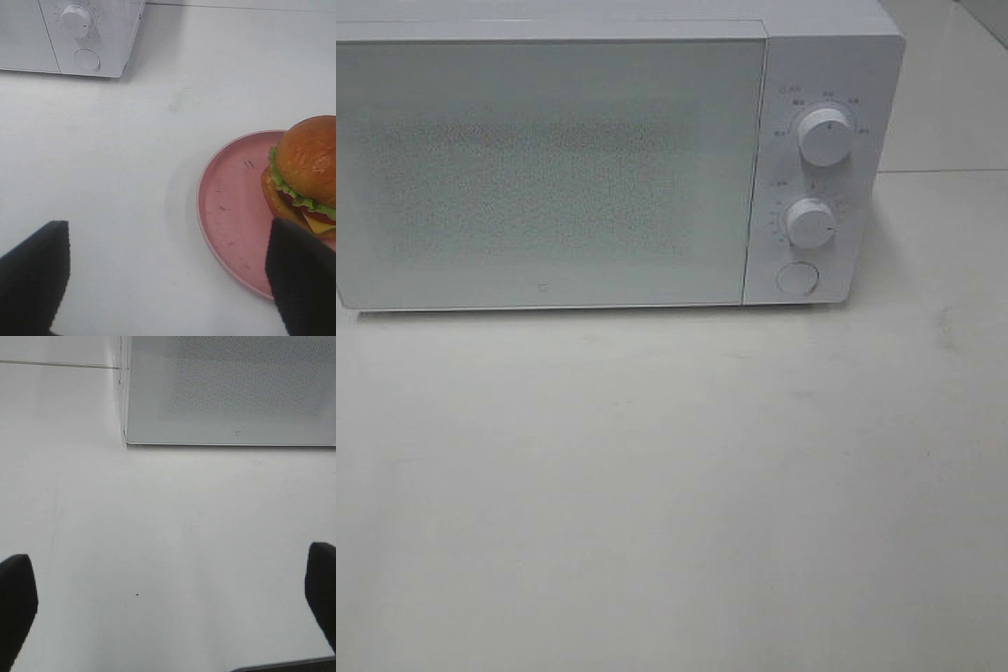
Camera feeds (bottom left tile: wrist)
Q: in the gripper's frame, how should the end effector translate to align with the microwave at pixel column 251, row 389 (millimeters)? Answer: right: 111, up: 32
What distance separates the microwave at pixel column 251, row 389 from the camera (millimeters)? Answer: 465
